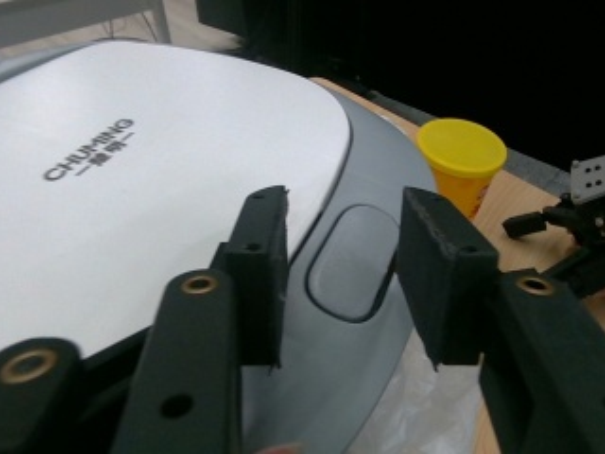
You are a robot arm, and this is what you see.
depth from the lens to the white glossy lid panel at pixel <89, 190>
13.1 cm
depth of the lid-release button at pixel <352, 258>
11.8 cm
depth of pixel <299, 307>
10.6 cm
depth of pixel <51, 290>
9.6 cm
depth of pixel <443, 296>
7.8 cm
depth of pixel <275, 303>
7.8 cm
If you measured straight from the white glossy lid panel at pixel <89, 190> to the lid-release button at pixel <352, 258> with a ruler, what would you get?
8.5 cm
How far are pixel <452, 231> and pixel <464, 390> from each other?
31.3 cm
